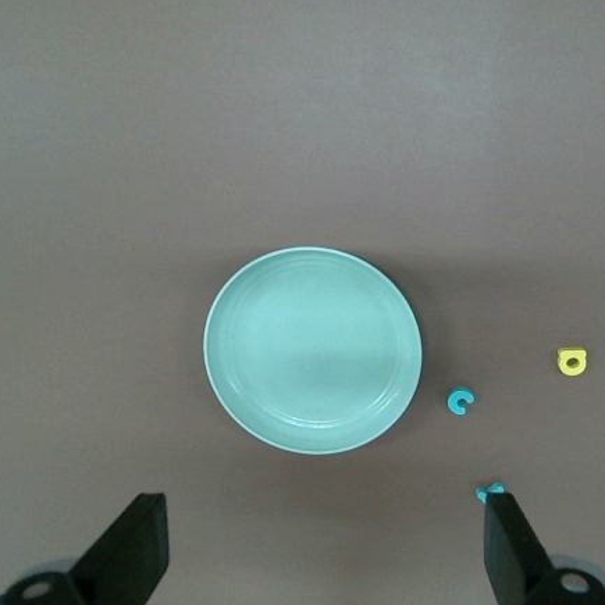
### How much does the wrist need to advance for the fingertips to be even with the round pale mint-green plate located at <312, 347>? Round it.
~34 cm

### I'm aiming for the round pale mint-green plate located at <312, 347>: left or right from here?
left

